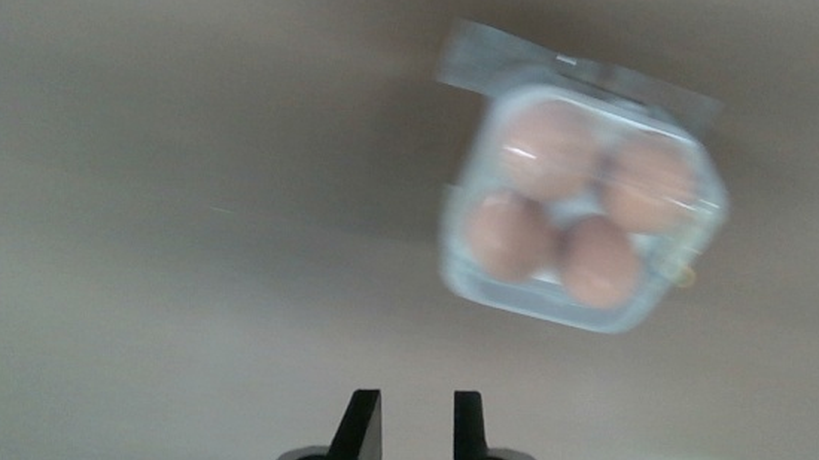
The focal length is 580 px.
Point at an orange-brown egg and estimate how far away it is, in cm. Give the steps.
Position in the image: (599, 259)
Edge pixels: (563, 254), (640, 271)
Apparent size = √((640 − 563)² + (271 − 254)²) = 79 px
Actual size ≈ 3.9 cm
Distance = focal length × actual size / apparent size = 580 × 3.9 / 79 = 28.6 cm
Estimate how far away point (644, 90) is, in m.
0.271
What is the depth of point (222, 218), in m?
0.304
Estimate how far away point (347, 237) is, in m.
0.315
